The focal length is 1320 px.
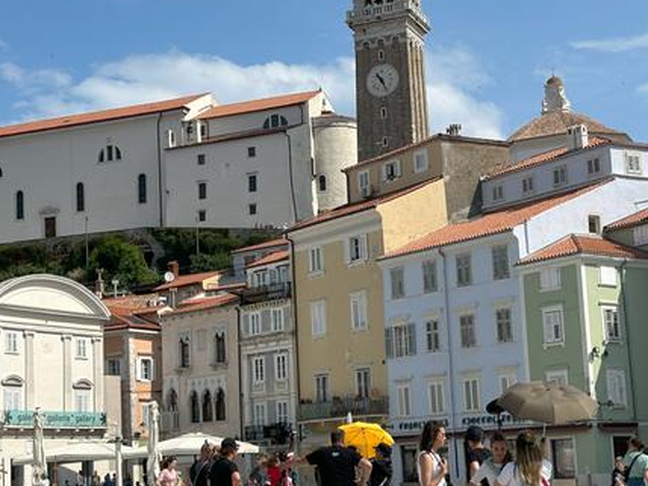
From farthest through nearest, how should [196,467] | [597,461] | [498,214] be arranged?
1. [498,214]
2. [597,461]
3. [196,467]

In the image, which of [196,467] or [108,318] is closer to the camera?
[196,467]

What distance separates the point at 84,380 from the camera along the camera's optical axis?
65332 mm

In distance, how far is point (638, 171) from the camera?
57.6 meters

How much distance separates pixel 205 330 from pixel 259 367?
13.5 feet

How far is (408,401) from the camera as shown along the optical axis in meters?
56.9

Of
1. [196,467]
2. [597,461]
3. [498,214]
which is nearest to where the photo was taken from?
[196,467]

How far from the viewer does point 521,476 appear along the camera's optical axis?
1195 centimetres

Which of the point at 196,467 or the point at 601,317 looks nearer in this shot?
the point at 196,467

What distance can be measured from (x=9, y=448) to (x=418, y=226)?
842 inches

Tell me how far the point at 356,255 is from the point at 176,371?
13.1 metres

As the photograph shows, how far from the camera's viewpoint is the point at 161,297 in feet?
252

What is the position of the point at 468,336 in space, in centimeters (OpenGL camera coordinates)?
(596, -388, -5483)

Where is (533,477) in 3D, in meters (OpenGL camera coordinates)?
(1.88, -2.10, -11.88)

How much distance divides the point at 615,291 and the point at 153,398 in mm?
27368

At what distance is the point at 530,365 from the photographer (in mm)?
52080

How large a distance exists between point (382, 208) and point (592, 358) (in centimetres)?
1262

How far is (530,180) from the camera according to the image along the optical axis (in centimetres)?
5965

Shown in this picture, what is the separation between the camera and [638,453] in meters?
19.9

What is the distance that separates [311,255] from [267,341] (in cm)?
486

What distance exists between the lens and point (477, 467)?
1387cm

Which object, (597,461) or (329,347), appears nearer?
(597,461)

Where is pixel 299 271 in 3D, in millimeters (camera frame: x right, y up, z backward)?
(-1201, -1383, -63513)
